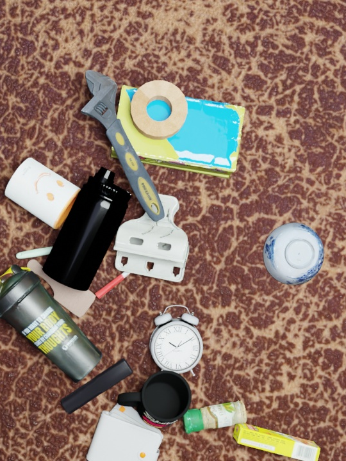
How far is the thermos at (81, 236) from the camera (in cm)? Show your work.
Edges: (115, 173), (59, 283)
Actual size across the line of sight ≈ 20.8 cm
Size in the image = sqrt((115 - 59)^2 + (283 - 173)^2) = 123 px
Focal length ≈ 590 px
Depth = focal length * actual size / size in the image = 590 * 20.8 / 123 = 99.8 cm
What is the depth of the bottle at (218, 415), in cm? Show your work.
Edges: (183, 422), (246, 411)
Actual size across the line of sight ≈ 11.3 cm
Size in the image = sqrt((246 - 183)^2 + (422 - 411)^2) = 64 px
Depth = focal length * actual size / size in the image = 590 * 11.3 / 64 = 104.2 cm
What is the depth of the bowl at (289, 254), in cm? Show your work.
Edges: (293, 222), (293, 285)
Actual size across the line of sight ≈ 11.1 cm
Size in the image = 285 - 222 = 63 px
Depth = focal length * actual size / size in the image = 590 * 11.1 / 63 = 104.0 cm
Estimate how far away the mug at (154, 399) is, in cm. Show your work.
Edges: (122, 405), (177, 373)
Actual size across the line of sight ≈ 10.8 cm
Size in the image = sqrt((177 - 122)^2 + (405 - 373)^2) = 64 px
Depth = focal length * actual size / size in the image = 590 * 10.8 / 64 = 99.6 cm
